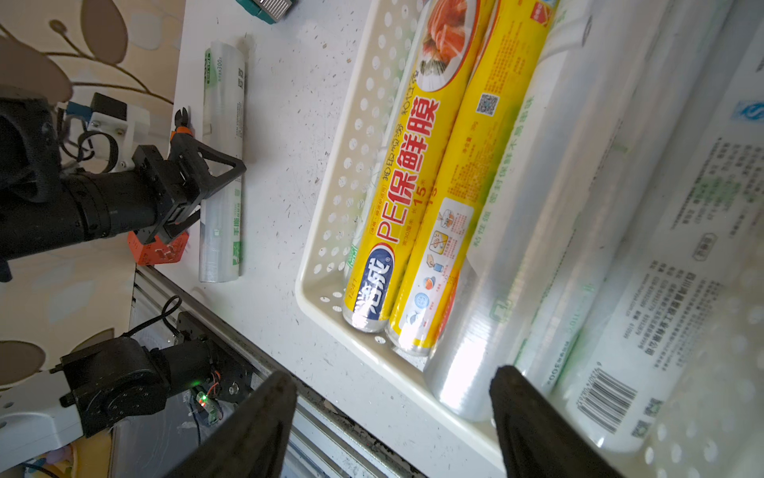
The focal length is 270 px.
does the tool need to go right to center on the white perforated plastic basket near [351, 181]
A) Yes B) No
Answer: B)
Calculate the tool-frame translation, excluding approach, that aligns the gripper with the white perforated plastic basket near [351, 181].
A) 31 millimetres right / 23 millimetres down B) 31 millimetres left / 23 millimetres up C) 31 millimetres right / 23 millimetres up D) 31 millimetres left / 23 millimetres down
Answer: B)
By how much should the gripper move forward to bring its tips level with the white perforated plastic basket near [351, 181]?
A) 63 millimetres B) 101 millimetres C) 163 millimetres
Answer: C)
